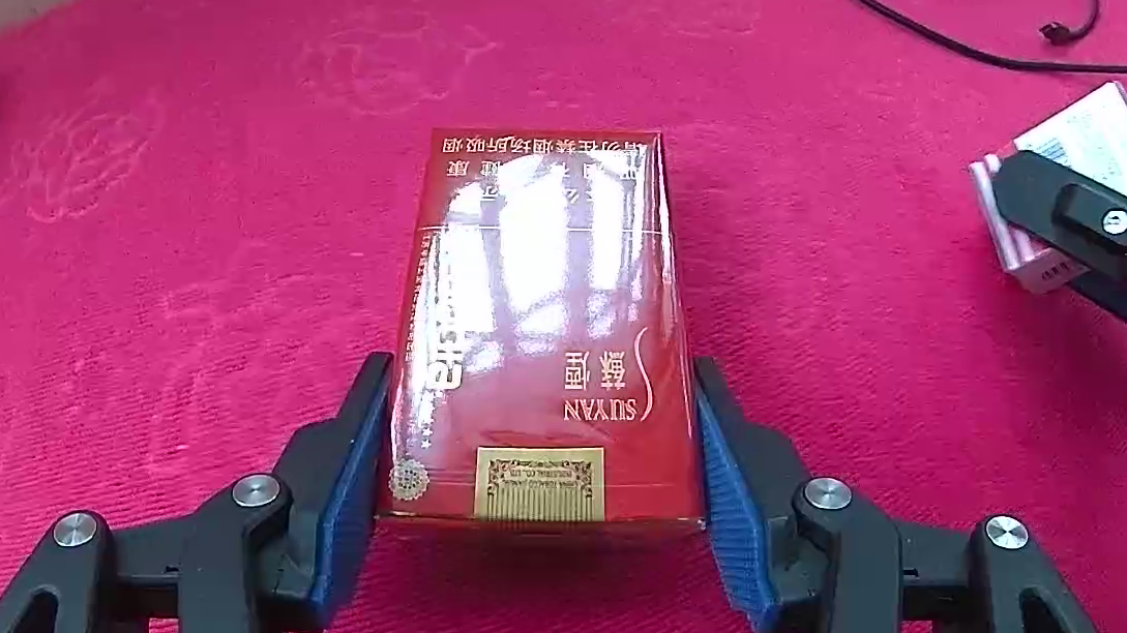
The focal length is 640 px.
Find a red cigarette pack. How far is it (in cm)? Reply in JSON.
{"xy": [540, 331], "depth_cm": 10.5}
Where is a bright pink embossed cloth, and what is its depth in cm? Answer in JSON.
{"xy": [235, 269], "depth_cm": 13.7}
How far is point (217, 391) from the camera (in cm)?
11.8
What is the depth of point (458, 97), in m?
0.173
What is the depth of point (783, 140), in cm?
16.4
